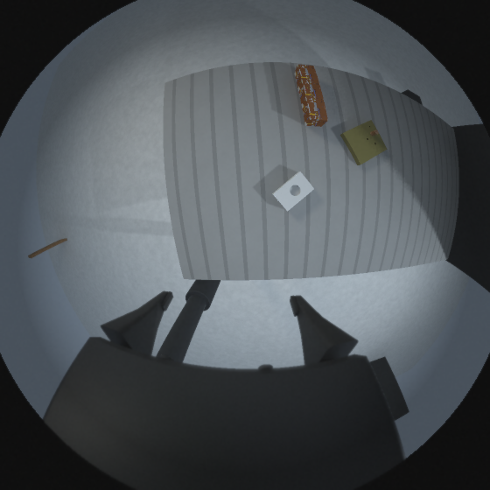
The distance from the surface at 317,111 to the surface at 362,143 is 152 millimeters.
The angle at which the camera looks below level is 69 deg.
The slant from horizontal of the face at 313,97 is 0 deg.
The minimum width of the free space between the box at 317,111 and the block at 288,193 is 130 millimeters.
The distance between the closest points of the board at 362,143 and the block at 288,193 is 158 millimeters.
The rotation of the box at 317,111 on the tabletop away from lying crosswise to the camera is 85 deg.
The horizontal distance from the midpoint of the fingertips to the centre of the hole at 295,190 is 115 millimeters.
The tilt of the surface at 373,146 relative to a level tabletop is 0 deg.
